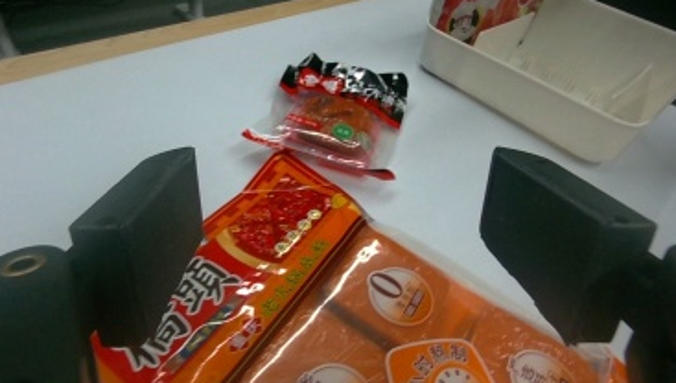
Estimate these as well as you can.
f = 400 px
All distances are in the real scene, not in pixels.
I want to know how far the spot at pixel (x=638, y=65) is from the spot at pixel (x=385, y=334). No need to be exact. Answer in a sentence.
My estimate is 406 mm.
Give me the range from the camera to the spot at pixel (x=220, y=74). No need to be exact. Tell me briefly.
378 mm or so.
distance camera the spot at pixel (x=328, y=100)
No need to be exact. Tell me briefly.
Maybe 340 mm.
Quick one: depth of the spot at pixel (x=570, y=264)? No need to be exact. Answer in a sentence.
The camera is 82 mm from the spot at pixel (x=570, y=264).
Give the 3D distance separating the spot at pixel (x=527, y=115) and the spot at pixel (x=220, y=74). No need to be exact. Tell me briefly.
approx 296 mm
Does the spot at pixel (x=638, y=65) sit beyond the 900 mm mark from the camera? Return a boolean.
false
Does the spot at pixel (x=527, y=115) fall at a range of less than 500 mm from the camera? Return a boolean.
true
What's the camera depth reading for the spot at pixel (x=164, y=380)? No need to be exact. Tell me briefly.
177 mm.
